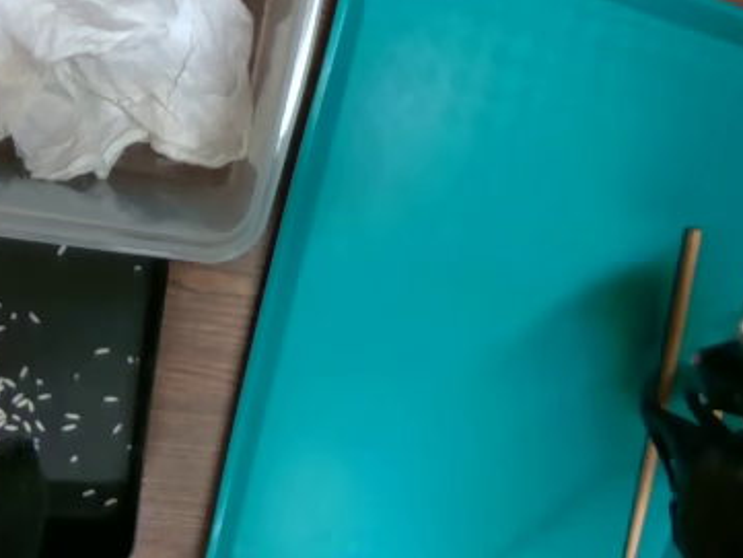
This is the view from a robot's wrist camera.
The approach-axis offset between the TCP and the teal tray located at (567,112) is 27.3 cm.
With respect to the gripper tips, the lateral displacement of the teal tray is 10.5 cm to the right.
